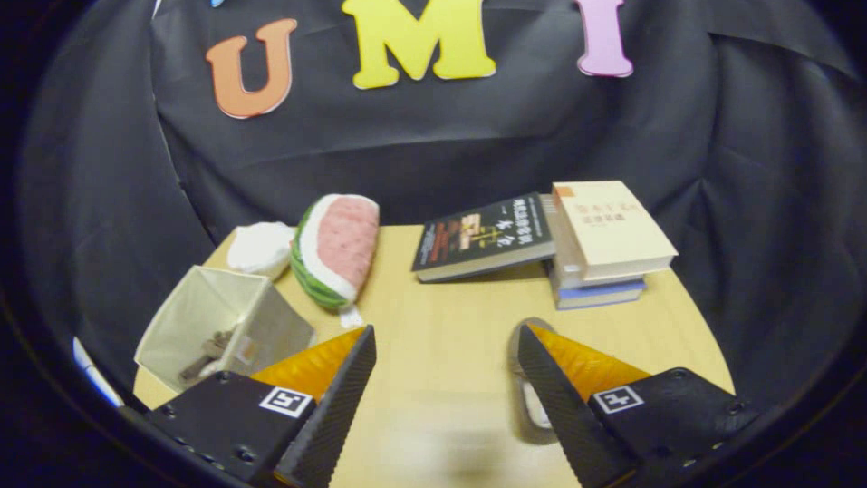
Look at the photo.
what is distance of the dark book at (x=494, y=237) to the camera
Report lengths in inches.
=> About 20.8in.
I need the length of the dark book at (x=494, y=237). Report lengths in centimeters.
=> About 25.9cm.
